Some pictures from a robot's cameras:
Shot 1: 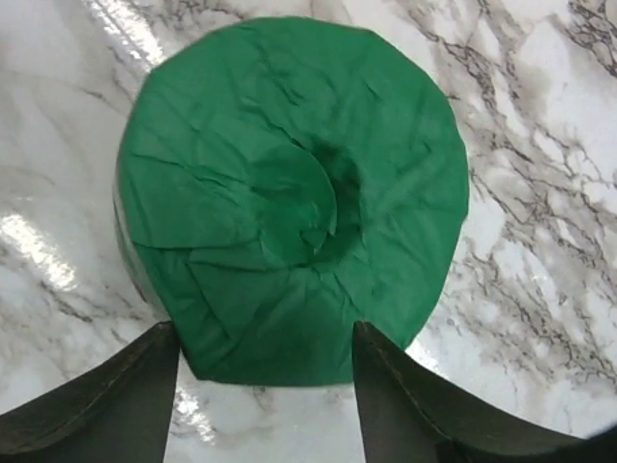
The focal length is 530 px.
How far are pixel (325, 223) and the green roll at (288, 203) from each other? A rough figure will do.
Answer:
12 mm.
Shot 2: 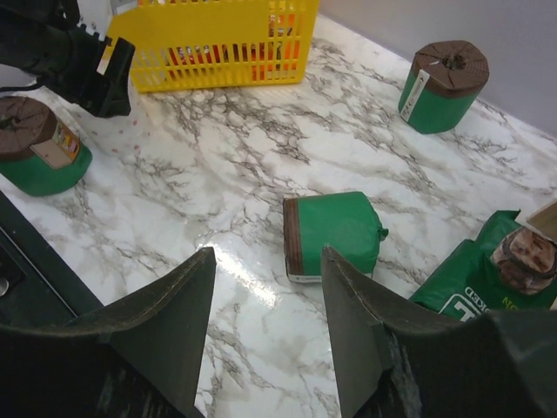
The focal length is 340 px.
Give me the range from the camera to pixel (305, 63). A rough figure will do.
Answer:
610 mm.
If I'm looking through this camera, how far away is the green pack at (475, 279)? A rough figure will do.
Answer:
437 mm.
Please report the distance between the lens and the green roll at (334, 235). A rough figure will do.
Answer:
416 mm.
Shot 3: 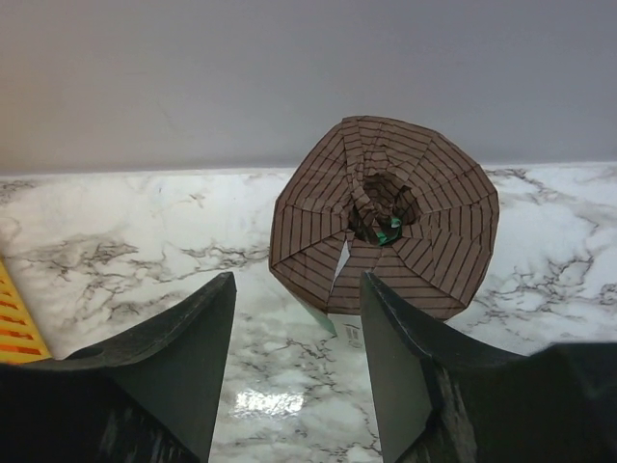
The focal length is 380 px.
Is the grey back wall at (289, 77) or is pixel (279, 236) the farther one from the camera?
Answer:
The grey back wall at (289, 77).
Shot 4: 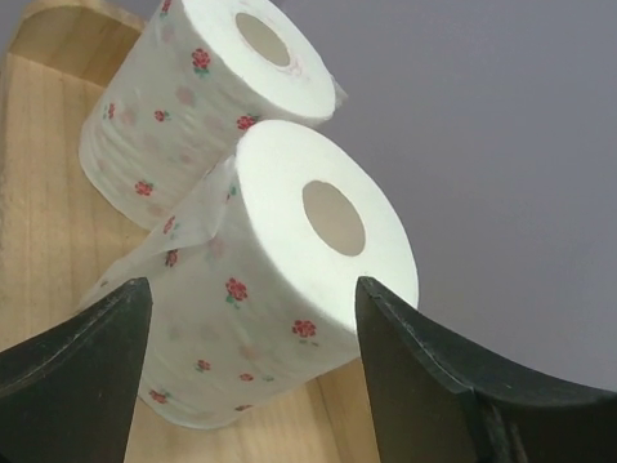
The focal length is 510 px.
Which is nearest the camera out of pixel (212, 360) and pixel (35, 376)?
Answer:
Pixel (35, 376).
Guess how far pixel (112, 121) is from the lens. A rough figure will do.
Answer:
265 mm.
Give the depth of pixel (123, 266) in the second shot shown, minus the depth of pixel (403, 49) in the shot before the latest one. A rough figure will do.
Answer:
289 mm.
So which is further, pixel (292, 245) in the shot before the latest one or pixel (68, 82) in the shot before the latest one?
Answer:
Pixel (68, 82) in the shot before the latest one.
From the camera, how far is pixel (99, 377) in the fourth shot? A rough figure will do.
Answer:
102 mm.
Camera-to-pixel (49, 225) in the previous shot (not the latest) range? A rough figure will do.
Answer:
342 mm.
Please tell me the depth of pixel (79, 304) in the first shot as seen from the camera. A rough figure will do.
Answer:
251 mm.
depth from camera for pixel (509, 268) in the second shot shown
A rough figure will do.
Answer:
445 mm.
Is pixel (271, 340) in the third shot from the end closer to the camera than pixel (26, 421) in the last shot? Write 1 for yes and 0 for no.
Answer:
0
